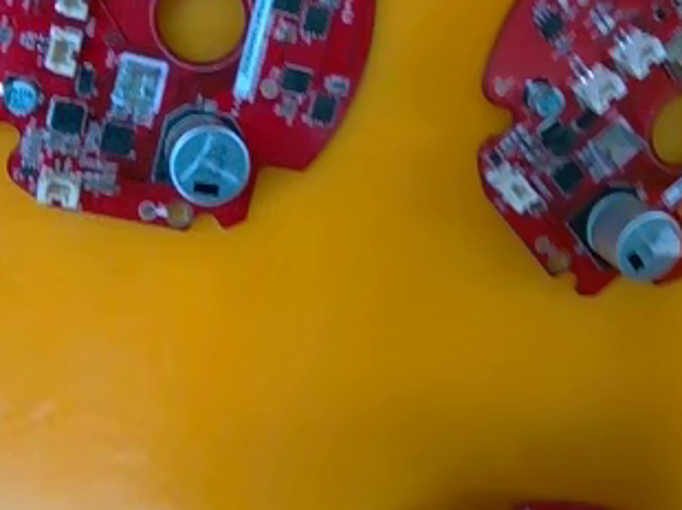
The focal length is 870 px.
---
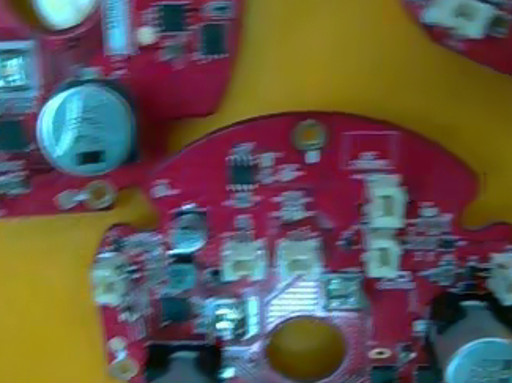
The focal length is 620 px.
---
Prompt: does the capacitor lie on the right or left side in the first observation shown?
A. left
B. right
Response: B

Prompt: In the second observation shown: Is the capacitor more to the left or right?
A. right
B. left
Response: B

